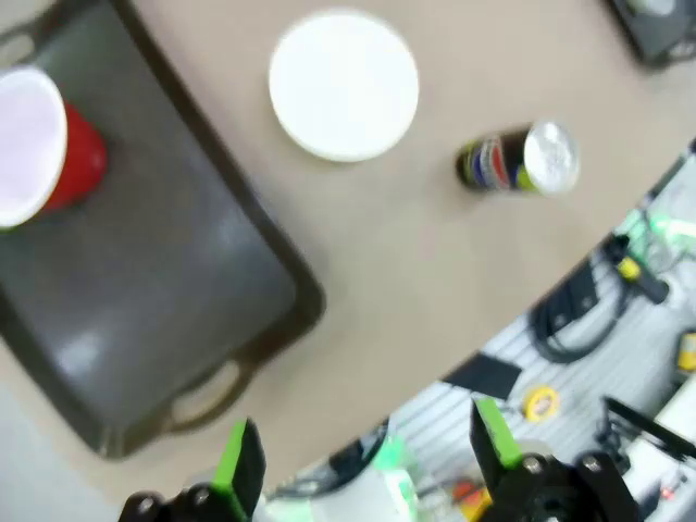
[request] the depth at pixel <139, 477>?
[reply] 12.6 in
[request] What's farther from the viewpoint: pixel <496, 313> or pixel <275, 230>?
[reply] Pixel <496, 313>
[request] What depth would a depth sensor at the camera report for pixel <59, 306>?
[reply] 11.0 in
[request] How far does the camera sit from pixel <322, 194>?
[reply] 12.1 in
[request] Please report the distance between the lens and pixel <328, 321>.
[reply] 12.9 in
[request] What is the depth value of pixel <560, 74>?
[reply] 12.1 in
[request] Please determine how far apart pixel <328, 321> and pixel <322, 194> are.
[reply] 4.1 in
